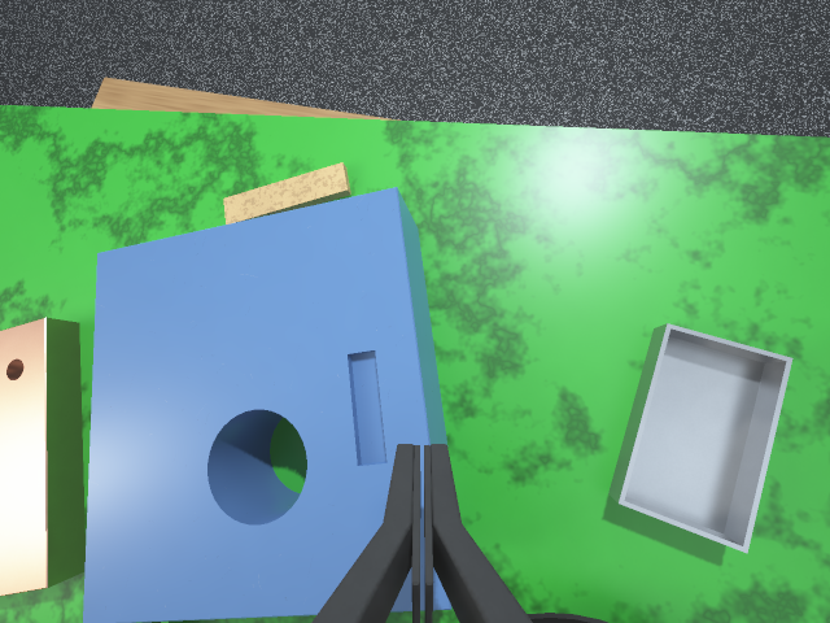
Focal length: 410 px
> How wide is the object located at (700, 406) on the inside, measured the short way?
4.0cm
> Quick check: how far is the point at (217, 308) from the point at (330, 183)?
8.9cm
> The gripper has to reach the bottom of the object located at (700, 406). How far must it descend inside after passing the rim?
1.3cm
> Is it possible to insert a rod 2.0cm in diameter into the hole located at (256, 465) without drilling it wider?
Yes
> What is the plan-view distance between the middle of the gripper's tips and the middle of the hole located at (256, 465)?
7.0cm
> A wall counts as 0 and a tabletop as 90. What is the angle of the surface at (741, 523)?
1 deg
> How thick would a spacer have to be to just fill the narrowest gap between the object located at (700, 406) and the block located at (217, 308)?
6.4cm
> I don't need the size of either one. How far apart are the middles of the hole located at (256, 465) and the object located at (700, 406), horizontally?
16.7cm
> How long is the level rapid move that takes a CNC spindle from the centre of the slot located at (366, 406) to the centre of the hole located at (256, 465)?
4.8cm
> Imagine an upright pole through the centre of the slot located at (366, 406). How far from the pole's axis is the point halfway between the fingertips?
3.0cm
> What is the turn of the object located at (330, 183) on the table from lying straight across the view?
11 deg
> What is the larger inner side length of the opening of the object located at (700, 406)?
6.9cm
